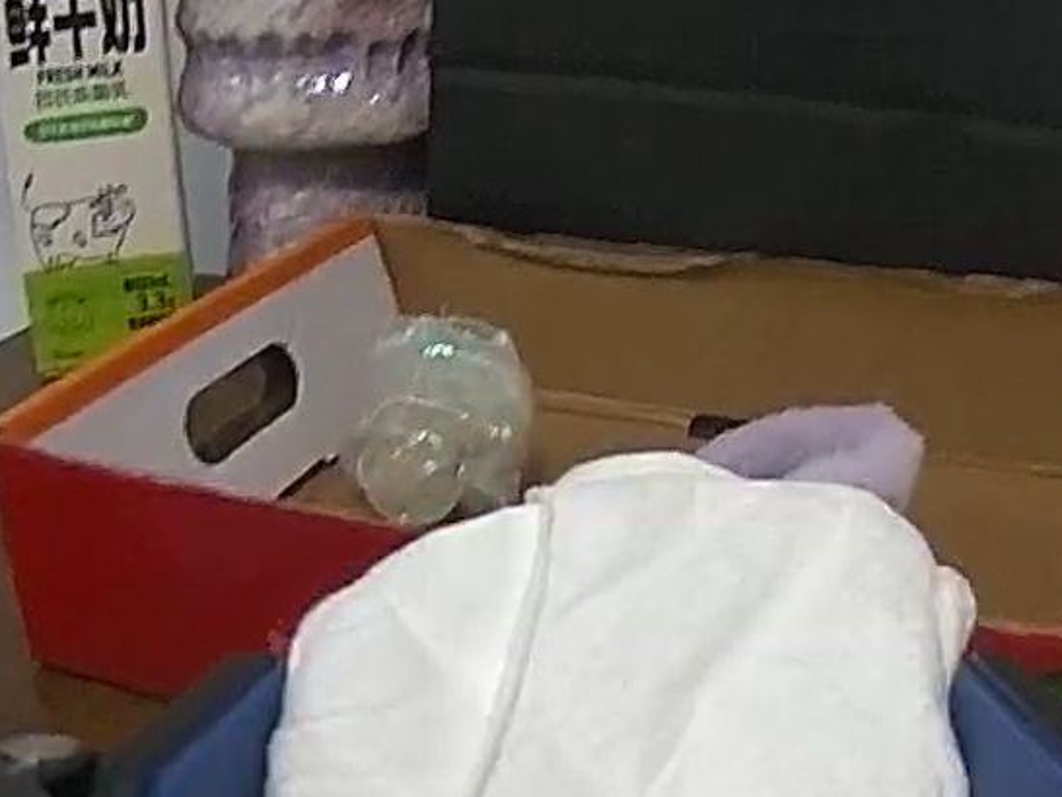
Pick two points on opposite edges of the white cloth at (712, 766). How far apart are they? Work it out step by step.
Actual size ≈ 6.0 cm
Edge pixels: (269, 777), (959, 761)
Size in the image = √((959 - 269)² + (777 - 761)²) = 690 px
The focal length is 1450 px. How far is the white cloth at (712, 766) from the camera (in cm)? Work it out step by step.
Distance = focal length · actual size / size in the image = 1450 · 6.0 / 690 = 12.6 cm
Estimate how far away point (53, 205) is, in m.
0.563
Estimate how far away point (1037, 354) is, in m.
0.487
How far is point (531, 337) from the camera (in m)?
0.548
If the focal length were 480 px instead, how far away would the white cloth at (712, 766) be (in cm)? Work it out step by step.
Distance = focal length · actual size / size in the image = 480 · 6.0 / 690 = 4.2 cm
